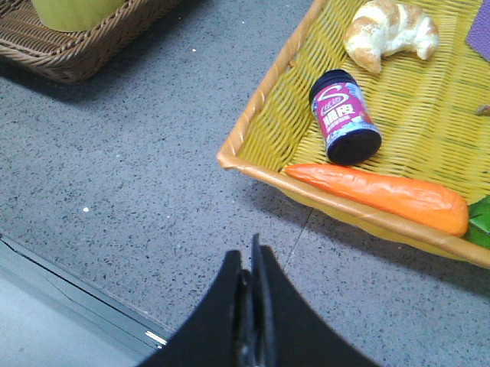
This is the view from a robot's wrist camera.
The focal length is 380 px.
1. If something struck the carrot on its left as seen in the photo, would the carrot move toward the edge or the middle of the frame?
the edge
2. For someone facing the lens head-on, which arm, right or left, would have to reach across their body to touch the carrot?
right
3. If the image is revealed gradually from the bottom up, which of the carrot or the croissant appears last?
the croissant
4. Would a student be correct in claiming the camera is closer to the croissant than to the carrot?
no
